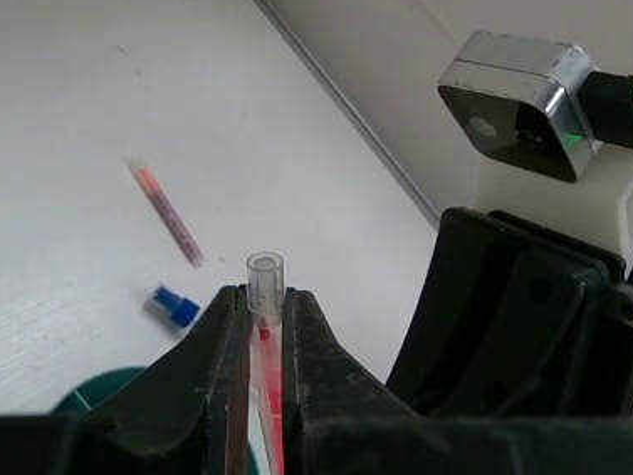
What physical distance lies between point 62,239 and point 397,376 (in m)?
0.401

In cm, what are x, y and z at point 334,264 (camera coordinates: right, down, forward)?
(1.9, 2.9, 71.2)

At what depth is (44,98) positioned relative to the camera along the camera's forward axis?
0.599 meters

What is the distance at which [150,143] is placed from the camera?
0.645 meters

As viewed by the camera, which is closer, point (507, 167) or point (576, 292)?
point (576, 292)

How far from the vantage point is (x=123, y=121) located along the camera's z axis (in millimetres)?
642

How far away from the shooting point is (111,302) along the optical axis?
0.532m

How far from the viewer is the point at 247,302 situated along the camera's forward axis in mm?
134

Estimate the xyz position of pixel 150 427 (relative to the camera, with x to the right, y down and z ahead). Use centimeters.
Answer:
(-1.8, 2.1, 7.2)

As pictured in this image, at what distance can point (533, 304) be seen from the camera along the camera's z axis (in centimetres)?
19.3

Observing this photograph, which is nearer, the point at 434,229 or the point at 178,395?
the point at 178,395

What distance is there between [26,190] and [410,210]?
47.5 cm

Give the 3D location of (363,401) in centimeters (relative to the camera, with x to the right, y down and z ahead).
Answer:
(0.6, 2.0, 8.2)

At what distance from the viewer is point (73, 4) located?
684mm

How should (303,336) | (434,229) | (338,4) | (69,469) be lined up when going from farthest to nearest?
(338,4), (434,229), (303,336), (69,469)

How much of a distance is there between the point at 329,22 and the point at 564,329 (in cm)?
81.9

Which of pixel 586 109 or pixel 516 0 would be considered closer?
pixel 586 109

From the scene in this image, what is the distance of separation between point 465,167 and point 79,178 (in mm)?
518

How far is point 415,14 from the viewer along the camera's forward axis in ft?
2.816

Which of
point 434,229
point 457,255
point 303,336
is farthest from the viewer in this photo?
point 434,229

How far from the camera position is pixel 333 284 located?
0.693 m

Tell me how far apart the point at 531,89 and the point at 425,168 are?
0.746 metres

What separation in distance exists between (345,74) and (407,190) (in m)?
0.205
